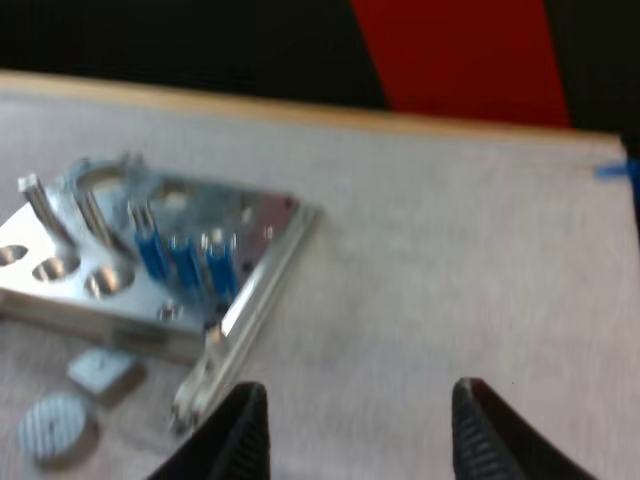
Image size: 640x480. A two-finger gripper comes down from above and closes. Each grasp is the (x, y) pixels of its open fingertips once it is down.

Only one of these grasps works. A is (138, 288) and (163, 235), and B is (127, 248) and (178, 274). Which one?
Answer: A

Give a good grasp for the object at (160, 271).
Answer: [[135, 283], [173, 240]]

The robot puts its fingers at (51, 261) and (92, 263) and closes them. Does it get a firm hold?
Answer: No

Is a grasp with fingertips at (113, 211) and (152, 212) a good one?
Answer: No

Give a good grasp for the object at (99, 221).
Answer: [[72, 212], [113, 226]]

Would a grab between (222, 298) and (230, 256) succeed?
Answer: Yes

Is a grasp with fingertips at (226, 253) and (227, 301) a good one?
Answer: Yes

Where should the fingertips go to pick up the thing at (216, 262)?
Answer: [[228, 296], [233, 257]]

